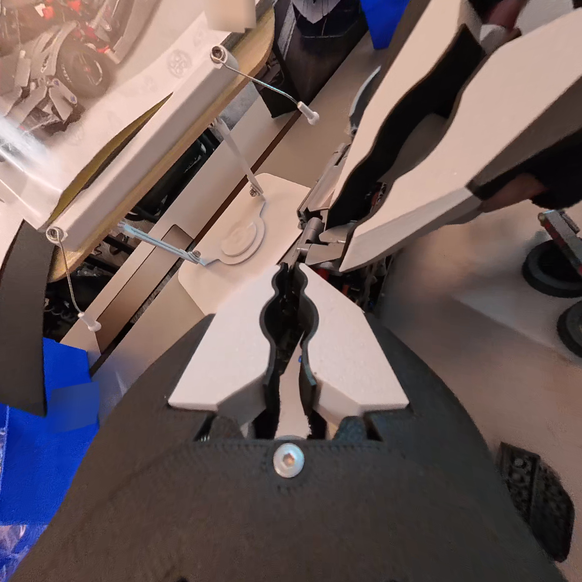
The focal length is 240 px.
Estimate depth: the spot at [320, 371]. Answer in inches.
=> Roughly 2.8 in.
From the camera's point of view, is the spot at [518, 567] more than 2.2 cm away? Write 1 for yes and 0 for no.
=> 1
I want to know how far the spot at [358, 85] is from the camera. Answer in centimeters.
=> The spot at [358, 85] sits about 38.2 cm away.
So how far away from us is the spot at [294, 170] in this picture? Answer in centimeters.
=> I'd say 37.4 cm.
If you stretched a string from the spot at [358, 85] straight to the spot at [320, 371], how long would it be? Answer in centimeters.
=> roughly 47.4 cm
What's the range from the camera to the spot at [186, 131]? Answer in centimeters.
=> Somewhere near 21.0 cm.
